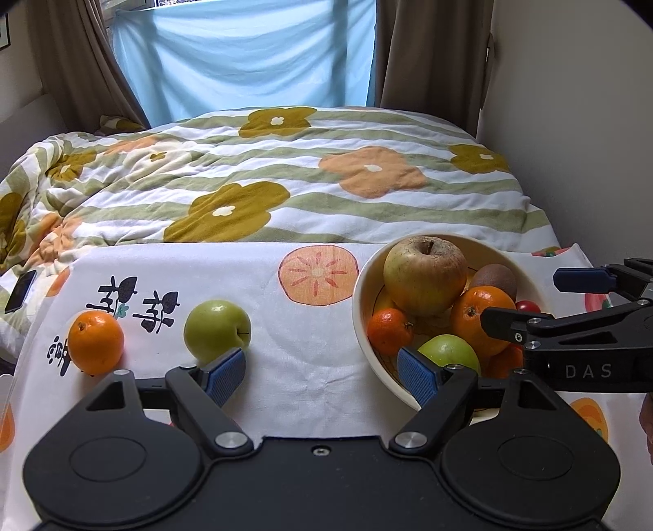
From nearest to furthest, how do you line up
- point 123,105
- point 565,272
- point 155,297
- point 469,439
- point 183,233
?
1. point 469,439
2. point 565,272
3. point 155,297
4. point 183,233
5. point 123,105

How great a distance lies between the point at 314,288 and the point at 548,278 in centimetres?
28.9

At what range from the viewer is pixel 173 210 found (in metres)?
0.69

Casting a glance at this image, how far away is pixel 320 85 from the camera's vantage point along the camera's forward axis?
1255 mm

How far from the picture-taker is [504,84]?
87.3 centimetres

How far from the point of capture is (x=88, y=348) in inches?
7.91

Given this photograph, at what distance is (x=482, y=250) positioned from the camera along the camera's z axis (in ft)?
0.94

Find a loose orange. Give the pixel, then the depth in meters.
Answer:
[95,341], 0.204 meters

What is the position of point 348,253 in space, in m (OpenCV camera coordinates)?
(0.030, -0.032, 0.325)

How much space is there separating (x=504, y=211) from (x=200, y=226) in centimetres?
72.8

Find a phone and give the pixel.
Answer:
(21, 291)

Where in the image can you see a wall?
(571, 123)

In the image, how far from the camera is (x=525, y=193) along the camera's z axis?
36.22 inches

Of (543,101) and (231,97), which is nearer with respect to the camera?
(543,101)

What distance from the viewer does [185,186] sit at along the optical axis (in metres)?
0.77

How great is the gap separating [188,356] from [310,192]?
542 mm

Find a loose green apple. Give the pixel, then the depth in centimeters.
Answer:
[216,331], 21.4 centimeters

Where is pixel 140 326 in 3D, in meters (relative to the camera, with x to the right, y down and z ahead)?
(-0.179, 0.043, 0.263)

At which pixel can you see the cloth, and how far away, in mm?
(310,368), 241 mm

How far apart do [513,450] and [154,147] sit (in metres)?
1.17

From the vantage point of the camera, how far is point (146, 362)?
0.782 ft

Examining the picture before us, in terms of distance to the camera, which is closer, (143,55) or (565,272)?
(565,272)

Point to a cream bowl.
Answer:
[361, 311]
